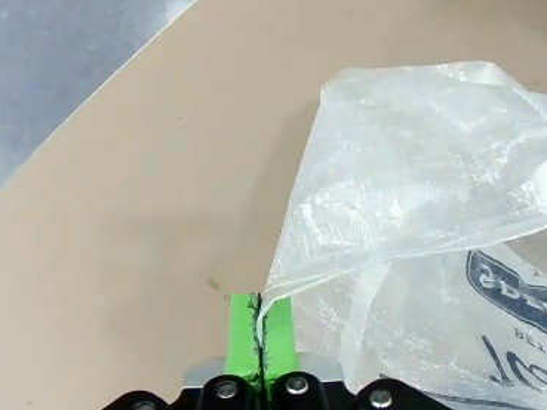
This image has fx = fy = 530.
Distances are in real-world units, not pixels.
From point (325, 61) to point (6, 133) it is 1.275 meters.
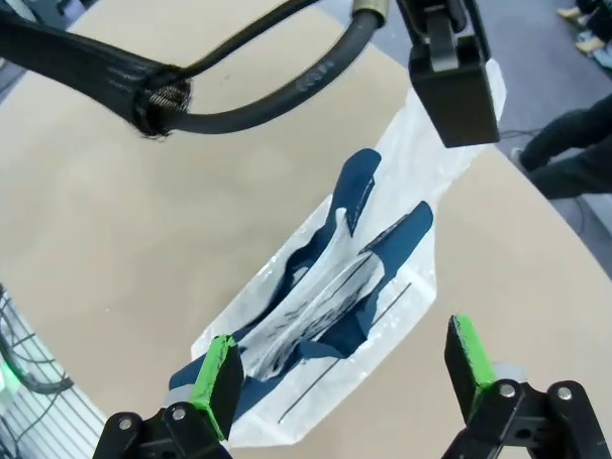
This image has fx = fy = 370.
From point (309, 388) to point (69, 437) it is 0.499 meters.
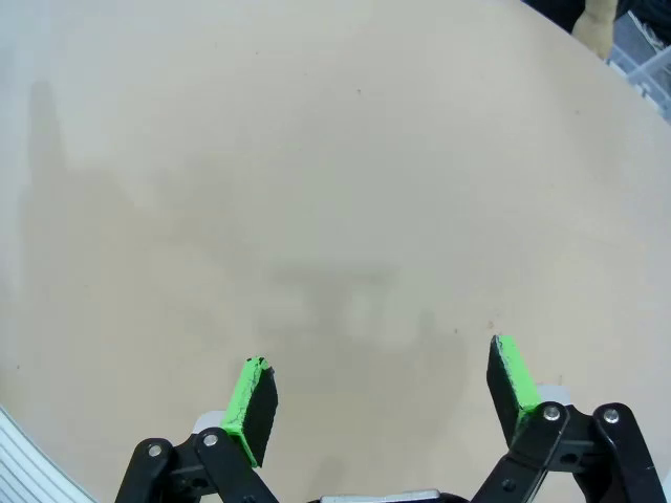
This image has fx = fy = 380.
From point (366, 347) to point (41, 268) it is 0.268 meters.
